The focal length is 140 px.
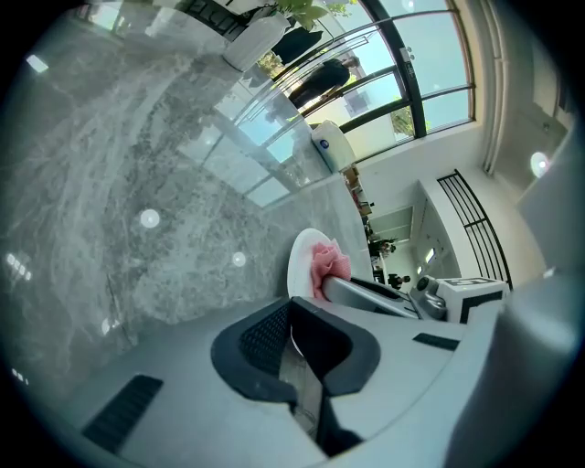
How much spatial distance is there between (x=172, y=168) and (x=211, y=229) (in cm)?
4.7

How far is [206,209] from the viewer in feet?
0.263

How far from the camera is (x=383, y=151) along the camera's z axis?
2.704 meters

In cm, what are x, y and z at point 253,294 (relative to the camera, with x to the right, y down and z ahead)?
(-2.6, 4.5, 9.2)

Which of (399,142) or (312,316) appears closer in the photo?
(312,316)

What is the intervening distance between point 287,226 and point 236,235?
64 millimetres

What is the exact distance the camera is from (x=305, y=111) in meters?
2.317

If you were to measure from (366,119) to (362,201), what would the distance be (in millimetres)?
1930

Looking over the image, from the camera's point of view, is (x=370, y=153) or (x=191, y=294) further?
(x=370, y=153)

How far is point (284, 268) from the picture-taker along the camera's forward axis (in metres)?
0.126

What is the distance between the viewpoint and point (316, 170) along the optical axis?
293 mm

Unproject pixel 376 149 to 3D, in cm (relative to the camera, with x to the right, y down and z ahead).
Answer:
(207.5, -201.3, 273.6)

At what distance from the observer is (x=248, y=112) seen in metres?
0.146

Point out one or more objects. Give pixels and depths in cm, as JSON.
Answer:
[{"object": "plate", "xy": [299, 265], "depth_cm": 13.5}, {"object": "cloth", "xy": [327, 263], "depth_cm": 15.0}]

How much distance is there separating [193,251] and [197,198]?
3.4cm

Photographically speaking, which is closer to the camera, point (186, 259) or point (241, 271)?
point (186, 259)

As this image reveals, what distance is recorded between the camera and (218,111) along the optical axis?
104 millimetres

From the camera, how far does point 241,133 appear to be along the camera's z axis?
4.95 inches
